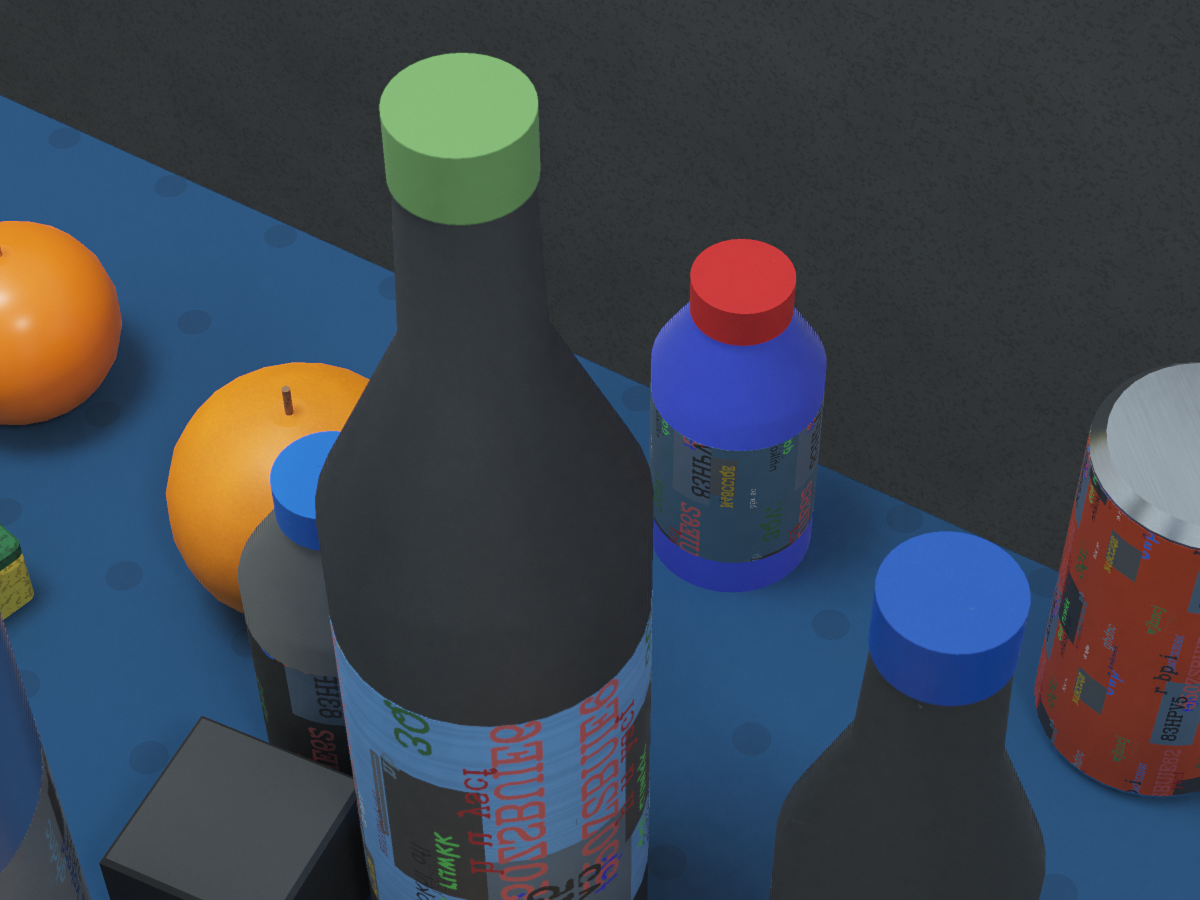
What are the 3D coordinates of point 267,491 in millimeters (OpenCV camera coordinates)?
(-95, 12, 707)

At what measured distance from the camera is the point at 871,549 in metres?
0.778

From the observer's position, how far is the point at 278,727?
68.9 cm

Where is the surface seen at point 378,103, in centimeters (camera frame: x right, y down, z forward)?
(-11.1, -17.4, 123.6)

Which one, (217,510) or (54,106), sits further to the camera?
(54,106)

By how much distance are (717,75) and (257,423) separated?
43.3 centimetres

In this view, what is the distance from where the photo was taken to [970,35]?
995 mm

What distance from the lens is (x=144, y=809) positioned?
0.656 metres

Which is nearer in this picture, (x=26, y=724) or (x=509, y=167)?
(x=509, y=167)

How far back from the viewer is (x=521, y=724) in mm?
555

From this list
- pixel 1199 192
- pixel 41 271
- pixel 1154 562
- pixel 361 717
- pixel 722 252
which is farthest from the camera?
pixel 1199 192

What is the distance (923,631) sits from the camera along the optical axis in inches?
18.51

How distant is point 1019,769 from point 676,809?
0.335 ft

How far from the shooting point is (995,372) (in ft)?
3.675

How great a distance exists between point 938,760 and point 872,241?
0.635 m

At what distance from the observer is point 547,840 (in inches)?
23.40

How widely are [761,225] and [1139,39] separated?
0.239 metres
